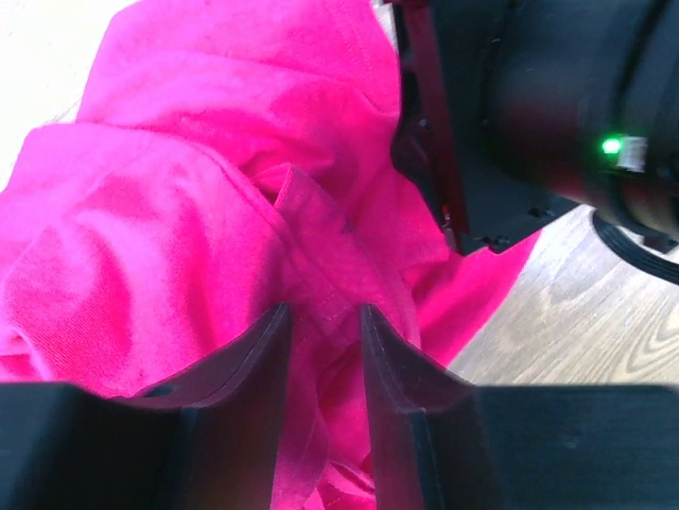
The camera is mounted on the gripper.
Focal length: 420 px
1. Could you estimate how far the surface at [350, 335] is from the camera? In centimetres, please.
That's 16.0 cm.
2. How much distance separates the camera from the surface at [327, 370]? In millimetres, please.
Around 160 mm.
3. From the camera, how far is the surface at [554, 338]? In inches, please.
It's about 9.8 in away.
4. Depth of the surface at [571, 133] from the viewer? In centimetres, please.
Roughly 8.3 cm.
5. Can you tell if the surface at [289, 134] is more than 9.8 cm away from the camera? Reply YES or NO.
YES
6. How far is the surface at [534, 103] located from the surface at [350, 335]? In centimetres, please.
Straight line: 10.2 cm.
